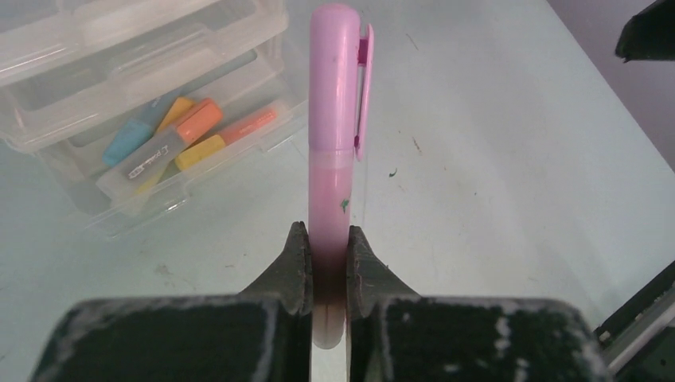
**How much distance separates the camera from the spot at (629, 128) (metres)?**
0.460 metres

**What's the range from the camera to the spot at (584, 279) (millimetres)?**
382 millimetres

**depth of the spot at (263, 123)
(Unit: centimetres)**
32.7 centimetres

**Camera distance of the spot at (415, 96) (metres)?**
0.401 metres

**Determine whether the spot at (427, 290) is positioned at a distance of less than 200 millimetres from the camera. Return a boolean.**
false

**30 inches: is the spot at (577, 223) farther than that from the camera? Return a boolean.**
false

